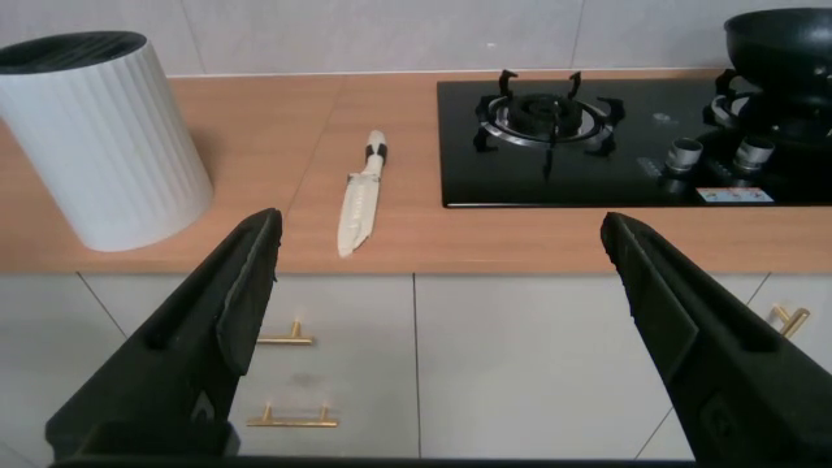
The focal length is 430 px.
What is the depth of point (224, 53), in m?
0.910
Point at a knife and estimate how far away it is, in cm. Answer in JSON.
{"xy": [362, 195], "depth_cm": 52.9}
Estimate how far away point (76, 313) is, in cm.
54.7
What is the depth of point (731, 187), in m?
0.549
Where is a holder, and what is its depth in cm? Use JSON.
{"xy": [105, 137], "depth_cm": 40.7}
